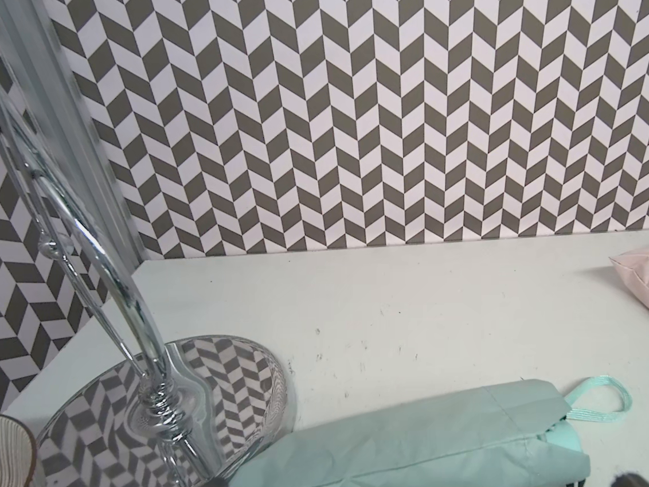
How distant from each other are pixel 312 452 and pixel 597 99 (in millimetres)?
449

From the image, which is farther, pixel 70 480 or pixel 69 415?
pixel 69 415

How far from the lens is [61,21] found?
16.67 inches

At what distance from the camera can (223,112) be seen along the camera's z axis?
0.443m

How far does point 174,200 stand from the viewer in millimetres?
490

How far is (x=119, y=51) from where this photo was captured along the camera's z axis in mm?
429

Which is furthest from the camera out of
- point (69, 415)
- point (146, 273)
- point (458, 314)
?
point (146, 273)

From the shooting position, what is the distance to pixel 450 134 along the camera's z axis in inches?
16.82

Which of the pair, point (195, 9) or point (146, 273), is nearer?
point (195, 9)

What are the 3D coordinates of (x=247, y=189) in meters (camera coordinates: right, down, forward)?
(-0.081, -0.056, 0.478)

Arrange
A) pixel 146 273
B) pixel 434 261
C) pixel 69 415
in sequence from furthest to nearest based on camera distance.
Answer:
pixel 146 273
pixel 434 261
pixel 69 415

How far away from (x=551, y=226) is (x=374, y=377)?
0.320 meters

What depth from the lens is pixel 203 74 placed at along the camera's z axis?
429mm

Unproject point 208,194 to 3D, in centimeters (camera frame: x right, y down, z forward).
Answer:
(-12.6, -5.1, 48.4)

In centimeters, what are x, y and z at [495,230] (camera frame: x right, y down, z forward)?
(22.7, -1.5, 47.2)

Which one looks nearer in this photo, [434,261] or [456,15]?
[456,15]

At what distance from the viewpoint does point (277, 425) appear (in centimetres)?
27.5

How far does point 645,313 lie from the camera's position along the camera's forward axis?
1.011ft

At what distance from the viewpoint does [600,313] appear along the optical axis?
0.321 meters

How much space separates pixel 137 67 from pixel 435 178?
0.325 m

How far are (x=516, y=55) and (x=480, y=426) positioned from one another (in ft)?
1.181

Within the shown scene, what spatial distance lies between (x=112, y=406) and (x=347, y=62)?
1.154ft

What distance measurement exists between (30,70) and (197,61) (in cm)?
13.8
